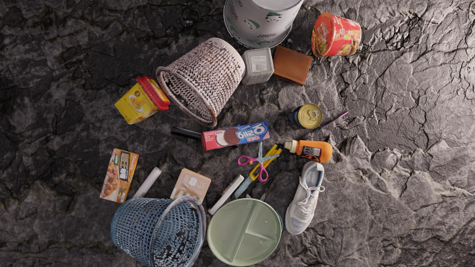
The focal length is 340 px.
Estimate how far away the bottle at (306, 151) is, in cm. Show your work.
Opposite edges: (284, 147), (332, 152)
Actual span ≈ 15.4 cm
Span in the image = √((332 − 284)² + (152 − 147)²) = 48 px
Distance = focal length × actual span ÷ span in the image = 340 × 15.4 ÷ 48 = 109.1 cm
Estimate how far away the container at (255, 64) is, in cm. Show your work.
Opposite edges: (257, 48), (257, 83)
Actual span ≈ 10.6 cm
Span in the image = 83 − 48 = 35 px
Distance = focal length × actual span ÷ span in the image = 340 × 10.6 ÷ 35 = 103.0 cm
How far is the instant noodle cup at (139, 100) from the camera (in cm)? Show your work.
Opposite edges: (122, 116), (161, 87)
Actual span ≈ 14.2 cm
Span in the image = √((161 − 122)² + (116 − 87)²) = 49 px
Distance = focal length × actual span ÷ span in the image = 340 × 14.2 ÷ 49 = 98.5 cm
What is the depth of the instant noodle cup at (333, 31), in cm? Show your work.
Opposite edges: (311, 34), (361, 34)
Actual span ≈ 15.7 cm
Span in the image = 361 − 311 = 50 px
Distance = focal length × actual span ÷ span in the image = 340 × 15.7 ÷ 50 = 106.8 cm
